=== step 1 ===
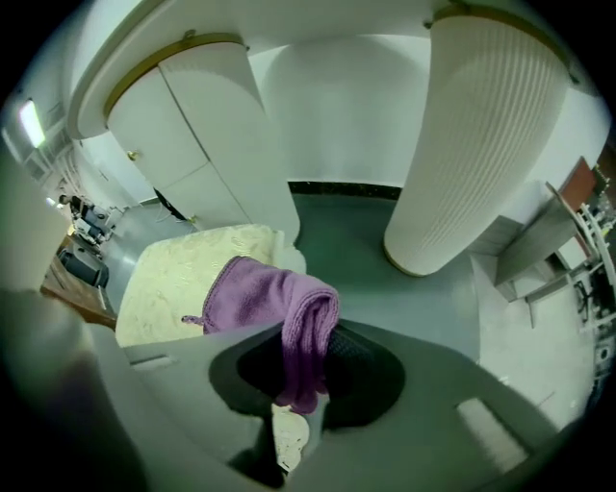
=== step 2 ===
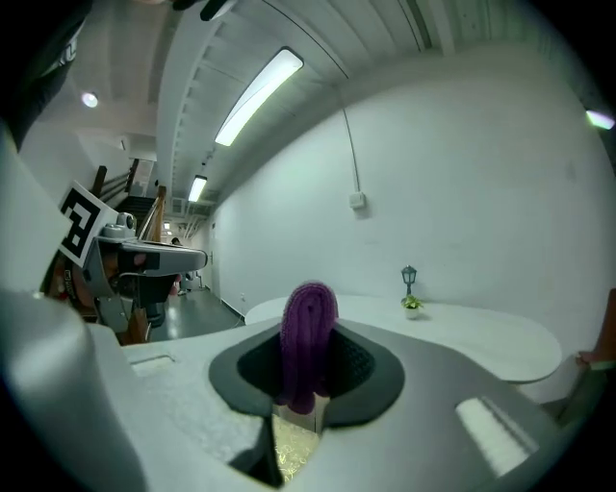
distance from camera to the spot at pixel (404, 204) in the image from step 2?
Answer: 26.1 inches
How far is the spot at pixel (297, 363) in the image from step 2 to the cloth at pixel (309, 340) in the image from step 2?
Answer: 0.7 inches
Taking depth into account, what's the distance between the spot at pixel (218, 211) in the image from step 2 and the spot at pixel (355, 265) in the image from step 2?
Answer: 125.4 inches
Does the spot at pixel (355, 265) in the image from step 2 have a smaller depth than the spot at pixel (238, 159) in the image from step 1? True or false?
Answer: false
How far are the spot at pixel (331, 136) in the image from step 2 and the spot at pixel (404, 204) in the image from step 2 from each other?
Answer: 30.7 inches
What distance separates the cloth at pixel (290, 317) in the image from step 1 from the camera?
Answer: 3.3 inches
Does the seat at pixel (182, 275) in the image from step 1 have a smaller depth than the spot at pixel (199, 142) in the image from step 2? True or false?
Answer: true
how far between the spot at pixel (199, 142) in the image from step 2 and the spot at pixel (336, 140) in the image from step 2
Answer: 74.0 inches
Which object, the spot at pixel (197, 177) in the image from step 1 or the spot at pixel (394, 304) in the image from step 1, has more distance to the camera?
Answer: the spot at pixel (394, 304) in the image from step 1
